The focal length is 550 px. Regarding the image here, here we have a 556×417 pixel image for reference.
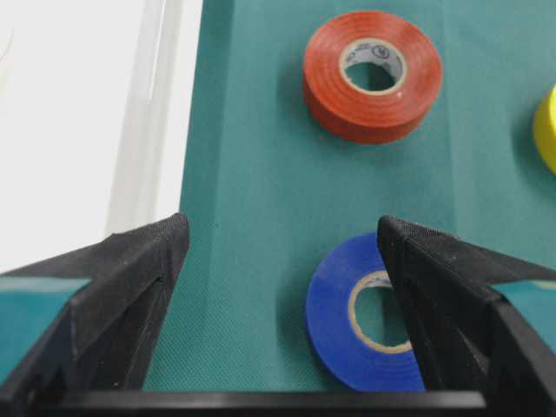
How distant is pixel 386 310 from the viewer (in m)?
0.264

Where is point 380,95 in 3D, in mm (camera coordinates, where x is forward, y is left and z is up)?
(287, -58, 57)

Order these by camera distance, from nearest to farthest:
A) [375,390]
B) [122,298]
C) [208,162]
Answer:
1. [122,298]
2. [375,390]
3. [208,162]

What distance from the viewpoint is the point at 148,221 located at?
235 mm

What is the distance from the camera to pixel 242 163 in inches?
11.39

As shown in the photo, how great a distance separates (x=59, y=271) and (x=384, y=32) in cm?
24.4

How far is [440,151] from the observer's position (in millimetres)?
298

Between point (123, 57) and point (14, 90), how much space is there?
0.061m

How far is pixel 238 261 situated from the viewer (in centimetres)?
26.9

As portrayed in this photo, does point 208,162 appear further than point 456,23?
No

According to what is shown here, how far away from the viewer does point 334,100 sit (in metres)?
0.285

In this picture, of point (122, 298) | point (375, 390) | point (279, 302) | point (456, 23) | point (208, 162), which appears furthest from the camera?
point (456, 23)

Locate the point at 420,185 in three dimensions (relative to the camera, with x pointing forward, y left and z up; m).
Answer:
(0.290, -0.079, 0.010)

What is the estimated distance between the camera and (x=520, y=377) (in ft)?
0.282

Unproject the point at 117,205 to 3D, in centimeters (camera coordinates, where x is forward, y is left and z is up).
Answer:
(27.7, 7.6, 0.0)

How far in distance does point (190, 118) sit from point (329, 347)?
5.54 inches

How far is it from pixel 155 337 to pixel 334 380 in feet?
0.434

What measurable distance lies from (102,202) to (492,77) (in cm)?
22.8

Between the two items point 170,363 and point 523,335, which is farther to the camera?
point 170,363

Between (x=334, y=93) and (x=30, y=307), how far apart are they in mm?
220

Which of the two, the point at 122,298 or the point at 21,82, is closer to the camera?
the point at 122,298

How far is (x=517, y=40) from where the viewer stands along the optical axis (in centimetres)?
32.9

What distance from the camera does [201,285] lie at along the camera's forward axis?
0.264m
